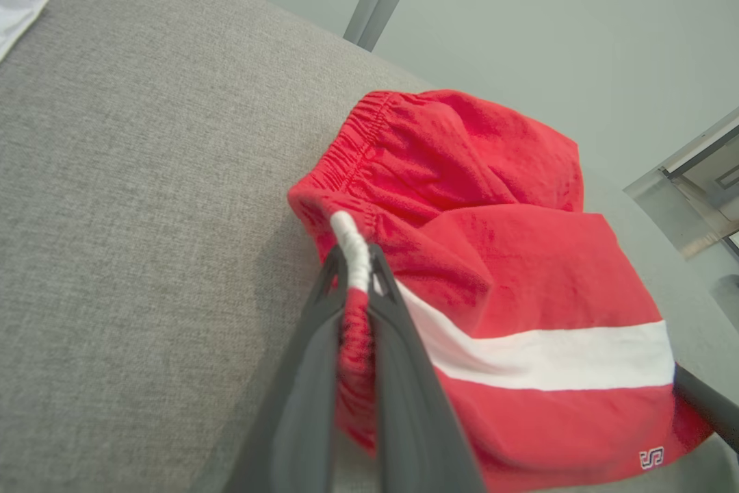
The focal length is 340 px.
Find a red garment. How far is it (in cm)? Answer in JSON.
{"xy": [449, 173], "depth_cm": 17.0}
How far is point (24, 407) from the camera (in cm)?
8.6
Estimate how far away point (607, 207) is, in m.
0.413
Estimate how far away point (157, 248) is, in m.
0.122
